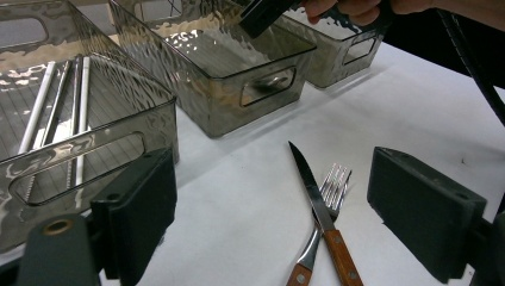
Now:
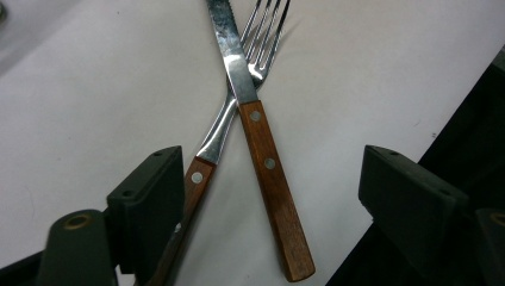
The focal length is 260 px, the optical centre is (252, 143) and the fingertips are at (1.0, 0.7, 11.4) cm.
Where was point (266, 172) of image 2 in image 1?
[351, 281]
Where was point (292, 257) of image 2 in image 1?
out of view
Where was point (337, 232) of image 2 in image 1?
out of view
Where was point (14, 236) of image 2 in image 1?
out of view
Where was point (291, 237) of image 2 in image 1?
out of view
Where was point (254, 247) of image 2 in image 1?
out of view
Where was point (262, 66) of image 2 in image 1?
[334, 208]
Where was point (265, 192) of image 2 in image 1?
out of view
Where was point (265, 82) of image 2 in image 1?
[337, 219]
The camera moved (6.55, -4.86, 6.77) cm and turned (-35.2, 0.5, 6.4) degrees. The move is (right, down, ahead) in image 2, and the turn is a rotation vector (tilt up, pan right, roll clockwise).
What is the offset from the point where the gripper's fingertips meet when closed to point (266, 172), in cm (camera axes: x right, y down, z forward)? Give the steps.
In image 1: (351, 281)
Lens distortion: small
With the camera's turn undone = (351, 281) rotated by (35.2, -0.5, -6.4) degrees = (343, 100)
Disparity in x = 343 − 266 = 77 px
Pixels from centre = 343 − 252 = 91 px
Depth = (focal length × move right − pixels from centre × move ahead) / disparity = (260 × 6.55 − 91 × 6.77) / 77 = (1703 − 616.07) / 77 = 1086.93 / 77 = 14.1 cm
Right of the camera = (x − centre x) × depth / focal length = (266 − 252) × 14.1 / 260 = 0.8 cm
Down from the camera = (y − centre y) × depth / focal length = (172 − 143) × 14.1 / 260 = 1.6 cm
Offset = (right, down, depth) − fingertips = (0.8, 1.6, 14.1) − (1.0, 0.7, 11.4) = (-0.2, 0.9, 2.7) cm
Would closing now pinch that exact spot? no
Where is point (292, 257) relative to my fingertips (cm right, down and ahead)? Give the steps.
In image 1: out of view, so can't triangulate
Depth ≈ 12.9 cm
Right of the camera = (x − centre x) × depth / focal length = (292 − 252) × 12.9 / 260 = 2.0 cm
Down from the camera = (y − centre y) × depth / focal length = (257 − 143) × 12.9 / 260 = 5.7 cm
Offset = (right, down, depth) − fingertips = (2.0, 5.7, 12.9) − (1.0, 0.7, 11.4) = (1.0, 5.0, 1.5) cm
Would closing now pinch that exact spot? no
